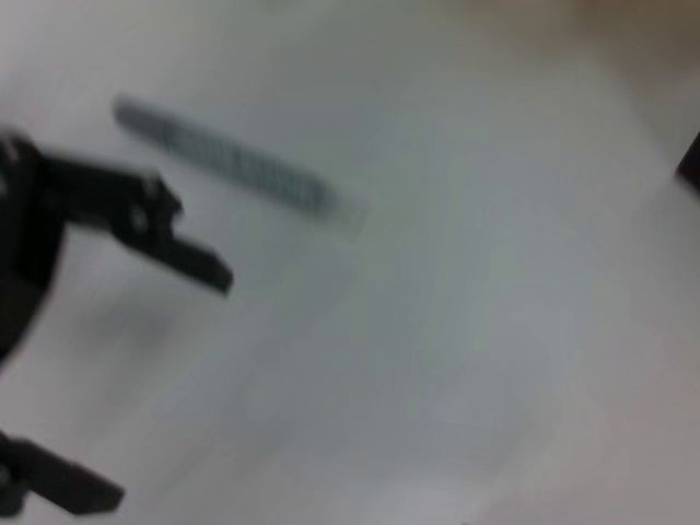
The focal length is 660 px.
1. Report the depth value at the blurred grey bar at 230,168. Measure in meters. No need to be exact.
0.29
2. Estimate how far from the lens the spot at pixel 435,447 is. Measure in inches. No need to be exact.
10
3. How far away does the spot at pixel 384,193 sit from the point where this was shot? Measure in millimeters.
279
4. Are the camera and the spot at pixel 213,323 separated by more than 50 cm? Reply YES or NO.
NO
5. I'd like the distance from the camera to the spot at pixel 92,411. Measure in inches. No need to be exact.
11
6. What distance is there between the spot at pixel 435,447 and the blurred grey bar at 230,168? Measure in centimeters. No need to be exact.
15
